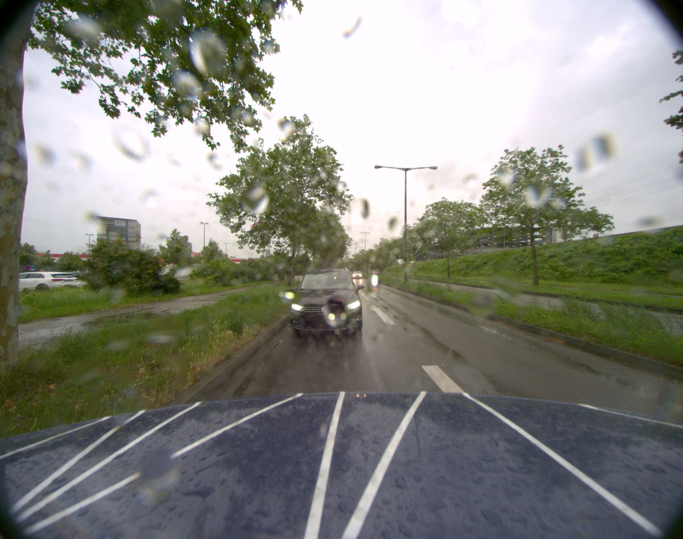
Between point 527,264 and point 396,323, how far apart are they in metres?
39.3

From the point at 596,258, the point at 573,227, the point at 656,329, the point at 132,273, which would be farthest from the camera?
the point at 596,258

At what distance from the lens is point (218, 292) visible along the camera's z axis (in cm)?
1843

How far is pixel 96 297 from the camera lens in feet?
37.2

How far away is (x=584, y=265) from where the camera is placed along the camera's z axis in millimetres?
27316

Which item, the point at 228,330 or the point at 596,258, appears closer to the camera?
the point at 228,330

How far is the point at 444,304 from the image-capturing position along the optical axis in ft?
33.4

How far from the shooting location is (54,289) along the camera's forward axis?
14143 millimetres

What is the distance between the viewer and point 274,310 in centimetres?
908

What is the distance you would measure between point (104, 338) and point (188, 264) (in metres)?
27.4

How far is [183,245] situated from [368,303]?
25778 millimetres

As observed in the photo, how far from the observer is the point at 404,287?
54.2 feet

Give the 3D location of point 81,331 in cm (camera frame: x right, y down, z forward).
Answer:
(-562, 127, 515)

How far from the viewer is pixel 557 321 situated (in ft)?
20.4

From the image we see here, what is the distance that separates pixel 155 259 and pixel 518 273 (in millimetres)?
42375

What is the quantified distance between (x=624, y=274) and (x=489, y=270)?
69.3 feet

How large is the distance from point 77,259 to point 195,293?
2457 inches

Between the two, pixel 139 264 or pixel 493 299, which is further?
pixel 139 264

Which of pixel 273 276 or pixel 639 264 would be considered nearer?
pixel 639 264

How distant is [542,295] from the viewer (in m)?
14.9

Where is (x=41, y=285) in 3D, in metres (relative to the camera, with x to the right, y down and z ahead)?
(-18.74, 0.83, 14.89)

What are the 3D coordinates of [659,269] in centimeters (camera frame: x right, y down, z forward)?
(2687, -19, 2036)

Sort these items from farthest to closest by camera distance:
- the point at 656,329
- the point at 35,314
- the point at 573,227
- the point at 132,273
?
1. the point at 573,227
2. the point at 132,273
3. the point at 35,314
4. the point at 656,329
